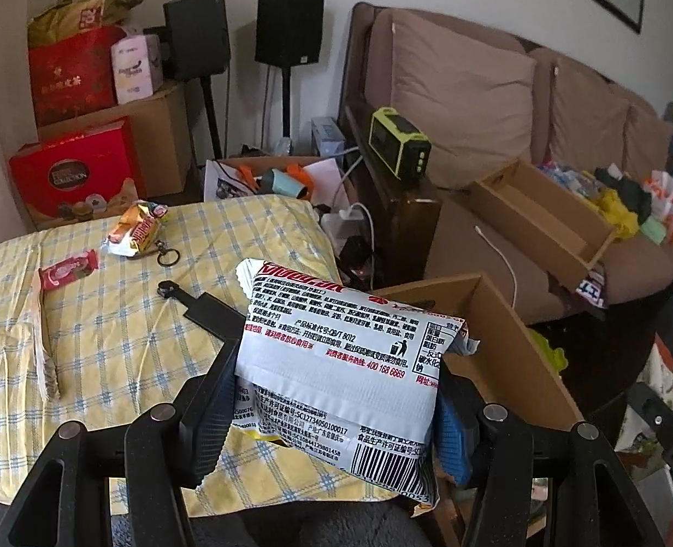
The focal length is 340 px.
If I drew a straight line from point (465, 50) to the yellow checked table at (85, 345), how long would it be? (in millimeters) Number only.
1083

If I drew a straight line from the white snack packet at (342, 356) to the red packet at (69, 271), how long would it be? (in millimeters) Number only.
402

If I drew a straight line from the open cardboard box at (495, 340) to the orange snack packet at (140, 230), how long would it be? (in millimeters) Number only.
532

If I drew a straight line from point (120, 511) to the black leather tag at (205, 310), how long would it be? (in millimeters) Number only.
205

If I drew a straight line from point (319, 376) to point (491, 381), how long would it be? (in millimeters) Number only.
499

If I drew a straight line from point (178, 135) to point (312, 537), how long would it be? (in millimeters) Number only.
857

